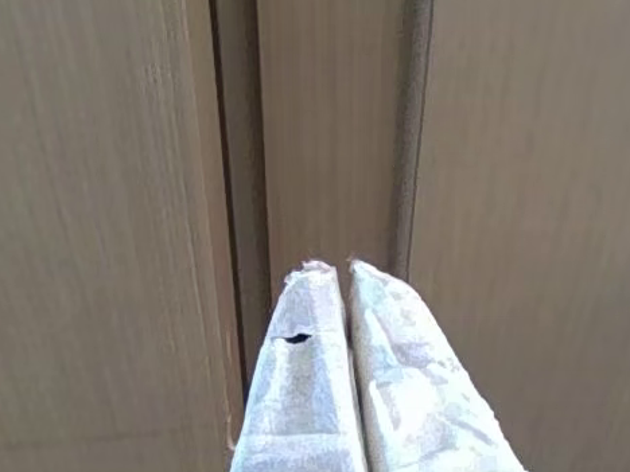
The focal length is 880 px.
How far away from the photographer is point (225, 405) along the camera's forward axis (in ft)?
1.154

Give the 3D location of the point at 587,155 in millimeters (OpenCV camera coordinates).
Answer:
(104, -30, 352)

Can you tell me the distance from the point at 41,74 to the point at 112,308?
0.304ft

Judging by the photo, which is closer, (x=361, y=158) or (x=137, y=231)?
(x=137, y=231)

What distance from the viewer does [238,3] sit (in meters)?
0.321

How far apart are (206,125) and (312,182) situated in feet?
0.332

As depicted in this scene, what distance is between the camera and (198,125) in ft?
0.890

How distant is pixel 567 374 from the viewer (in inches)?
16.97

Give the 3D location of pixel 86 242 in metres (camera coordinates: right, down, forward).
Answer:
(-0.078, 0.003, 0.298)

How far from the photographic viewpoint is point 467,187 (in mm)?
359

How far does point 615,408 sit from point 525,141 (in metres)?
0.176

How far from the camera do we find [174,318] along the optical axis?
321 mm

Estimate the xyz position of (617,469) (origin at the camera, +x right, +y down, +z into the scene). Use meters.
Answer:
(0.166, 0.130, 0.484)

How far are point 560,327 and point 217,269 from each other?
17.9 centimetres

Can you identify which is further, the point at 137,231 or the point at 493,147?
the point at 493,147

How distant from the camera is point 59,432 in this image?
36.0 cm

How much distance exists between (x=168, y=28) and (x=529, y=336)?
0.778 ft

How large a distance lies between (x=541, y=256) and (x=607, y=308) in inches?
1.87

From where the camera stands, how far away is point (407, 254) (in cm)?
37.9

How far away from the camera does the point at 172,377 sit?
13.39 inches
